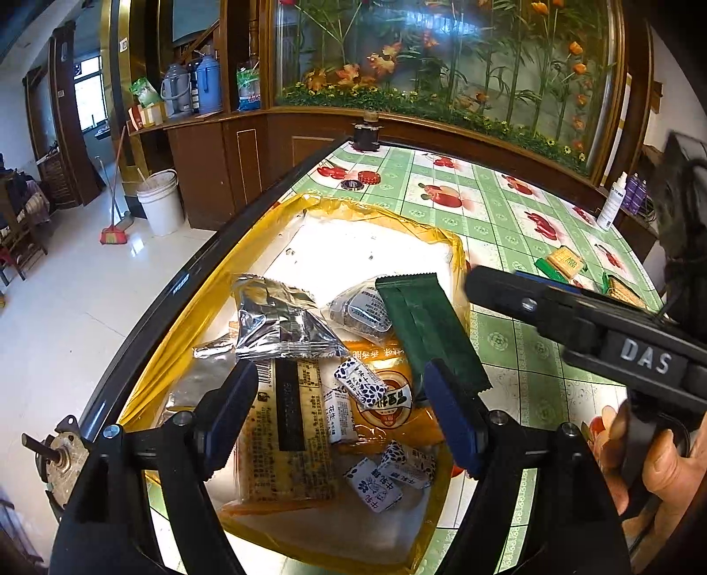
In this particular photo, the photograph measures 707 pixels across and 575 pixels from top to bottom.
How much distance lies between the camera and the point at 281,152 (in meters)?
1.305

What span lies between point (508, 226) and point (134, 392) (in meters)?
0.496

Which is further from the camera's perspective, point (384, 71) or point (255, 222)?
point (384, 71)

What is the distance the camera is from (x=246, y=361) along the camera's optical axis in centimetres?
10.6

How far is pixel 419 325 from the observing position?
0.546 feet

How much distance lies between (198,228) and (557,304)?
75.43 inches

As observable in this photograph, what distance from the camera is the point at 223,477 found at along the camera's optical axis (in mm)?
128

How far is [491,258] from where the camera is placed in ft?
0.995

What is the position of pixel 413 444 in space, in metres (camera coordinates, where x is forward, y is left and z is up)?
(0.147, -0.046, -0.097)

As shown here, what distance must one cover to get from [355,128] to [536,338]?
54.8cm

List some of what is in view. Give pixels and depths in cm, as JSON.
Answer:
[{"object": "orange pack", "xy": [389, 398], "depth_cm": 16.8}, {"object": "silver foil pack", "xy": [279, 323], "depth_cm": 15.6}, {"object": "dark jar", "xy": [367, 133], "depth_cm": 53.3}, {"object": "dark green packet", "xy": [429, 327], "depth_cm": 16.5}, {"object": "tan cracker pack", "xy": [287, 438], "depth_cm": 13.0}]

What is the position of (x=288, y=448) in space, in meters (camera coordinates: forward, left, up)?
(0.126, 0.028, -0.084)

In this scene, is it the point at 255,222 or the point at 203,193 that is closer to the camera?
the point at 255,222

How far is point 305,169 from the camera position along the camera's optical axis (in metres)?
0.431

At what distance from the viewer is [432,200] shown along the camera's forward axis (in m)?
0.402

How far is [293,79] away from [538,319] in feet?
4.968

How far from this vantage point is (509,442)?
2.26 inches
